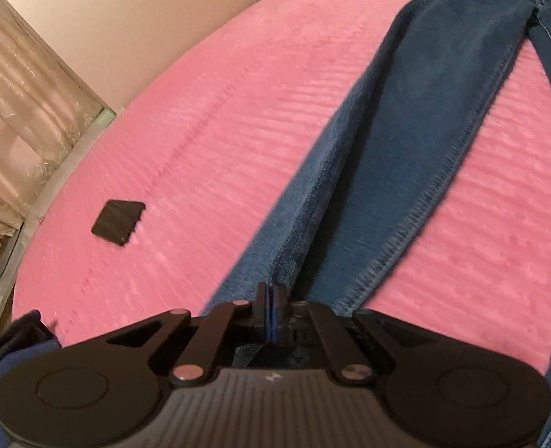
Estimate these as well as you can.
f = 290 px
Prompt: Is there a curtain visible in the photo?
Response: Yes, a curtain is visible in the upper left corner.

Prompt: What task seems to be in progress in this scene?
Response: The gripper appears to be handling a dark blue piece of fabric, possibly to fold or arrange it.

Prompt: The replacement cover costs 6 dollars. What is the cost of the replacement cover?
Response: 6 dollars

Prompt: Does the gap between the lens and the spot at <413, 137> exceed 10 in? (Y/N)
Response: N

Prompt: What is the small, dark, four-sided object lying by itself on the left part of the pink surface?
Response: It appears to be a small, dark, flat square item, though its exact nature is unclear.

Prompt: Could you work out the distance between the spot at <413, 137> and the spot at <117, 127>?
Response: 36.9 in

